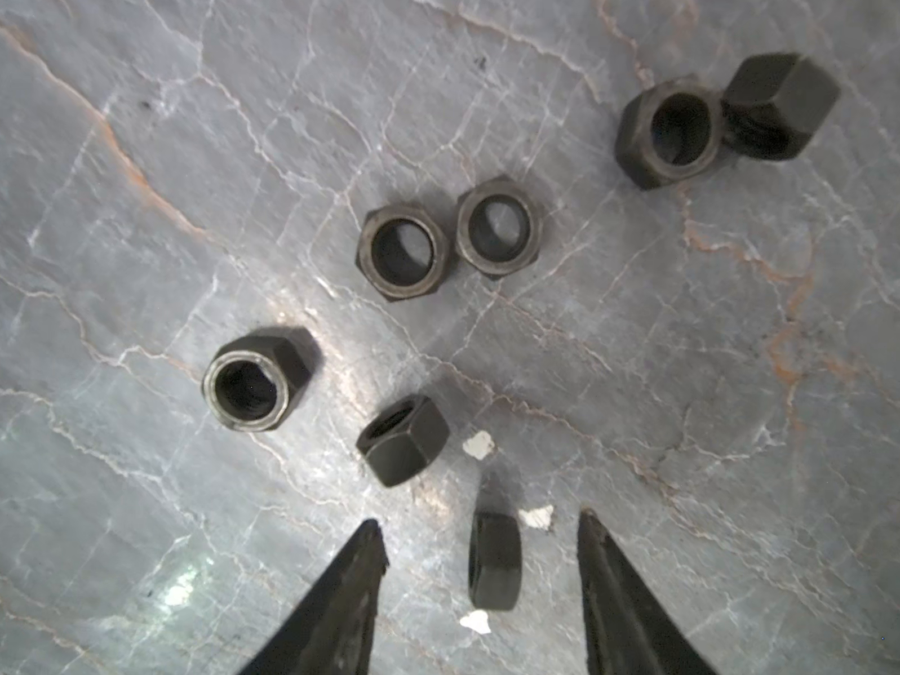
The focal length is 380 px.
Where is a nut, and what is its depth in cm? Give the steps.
Location: (780, 94)
Endpoints: (732, 79), (815, 131)
Size in pixels = √((815 − 732)² + (131 − 79)²) = 98 px
Actual size ≈ 2.0 cm
Distance from the camera = focal length × actual size / size in pixels = 380 × 2.0 / 98 = 7.8 cm
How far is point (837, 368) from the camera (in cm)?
11.4
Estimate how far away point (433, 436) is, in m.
0.094
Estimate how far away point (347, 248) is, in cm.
9.9
